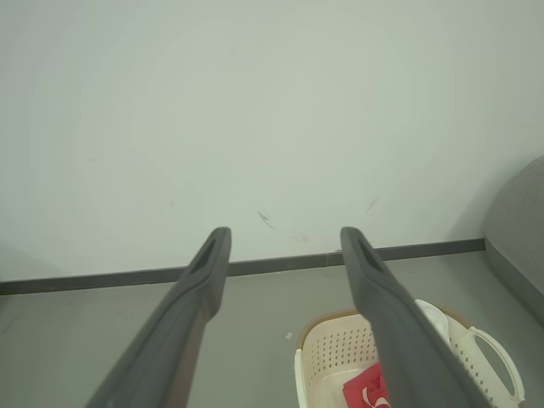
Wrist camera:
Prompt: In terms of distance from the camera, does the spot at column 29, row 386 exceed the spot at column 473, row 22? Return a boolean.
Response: True

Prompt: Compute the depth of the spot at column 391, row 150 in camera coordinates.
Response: 0.576 metres.

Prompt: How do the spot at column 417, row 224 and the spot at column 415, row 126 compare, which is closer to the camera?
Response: The spot at column 415, row 126.

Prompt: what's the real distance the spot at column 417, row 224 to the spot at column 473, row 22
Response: 0.452 metres.

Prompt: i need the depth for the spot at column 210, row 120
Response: 0.531 metres.

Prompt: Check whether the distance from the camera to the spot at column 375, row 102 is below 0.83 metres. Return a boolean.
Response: True

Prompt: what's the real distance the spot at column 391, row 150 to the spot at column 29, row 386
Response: 0.850 metres.

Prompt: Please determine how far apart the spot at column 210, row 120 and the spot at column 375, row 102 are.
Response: 0.318 metres.

